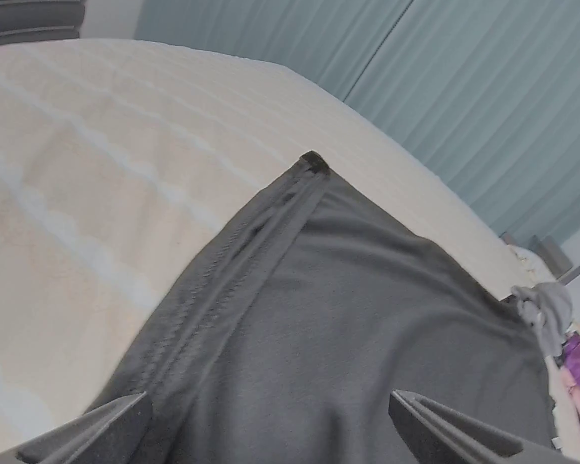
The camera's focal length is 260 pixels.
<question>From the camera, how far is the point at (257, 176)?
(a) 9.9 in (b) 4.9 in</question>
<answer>(a) 9.9 in</answer>
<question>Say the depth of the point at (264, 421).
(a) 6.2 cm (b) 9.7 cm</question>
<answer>(b) 9.7 cm</answer>
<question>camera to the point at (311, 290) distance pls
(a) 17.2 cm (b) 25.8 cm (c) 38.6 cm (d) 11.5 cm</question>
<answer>(a) 17.2 cm</answer>
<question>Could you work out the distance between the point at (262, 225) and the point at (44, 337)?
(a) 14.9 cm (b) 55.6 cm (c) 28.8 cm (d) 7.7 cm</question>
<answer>(a) 14.9 cm</answer>
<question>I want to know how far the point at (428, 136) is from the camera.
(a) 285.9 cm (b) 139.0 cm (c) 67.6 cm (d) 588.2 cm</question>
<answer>(b) 139.0 cm</answer>
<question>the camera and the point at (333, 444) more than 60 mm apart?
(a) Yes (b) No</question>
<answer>(a) Yes</answer>
